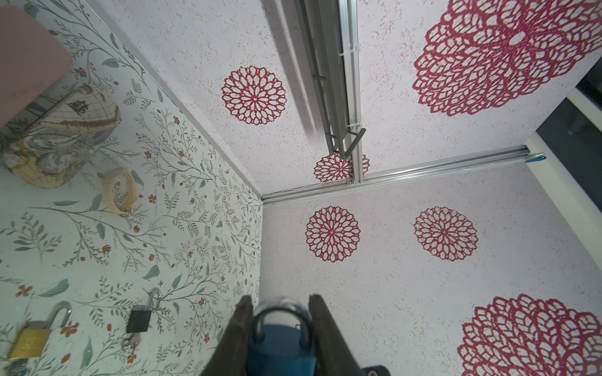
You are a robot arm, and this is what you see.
Q: Check which of the surface at (76, 68) and the surface at (501, 47) is farther from the camera.
A: surface at (501, 47)
Q: Find the distance between the blue padlock located at (280, 348) and the camera. [centimetres]
A: 6.3
Q: I need the actual distance from the surface at (474, 213) to the blue padlock located at (280, 348), not the on-screen one. [centimetres]
A: 86.6
Q: Work out how far the surface at (515, 354) is from the surface at (159, 79). [centimetres]
A: 105.1
Q: How far back from the lens is the surface at (494, 325)? [centimetres]
A: 54.7
Q: Say whether the surface at (159, 79) sits closer to the lens than the surface at (474, 213) does.
A: Yep.
Q: Need depth of the surface at (269, 309) from the camera. [centimetres]
A: 8.1
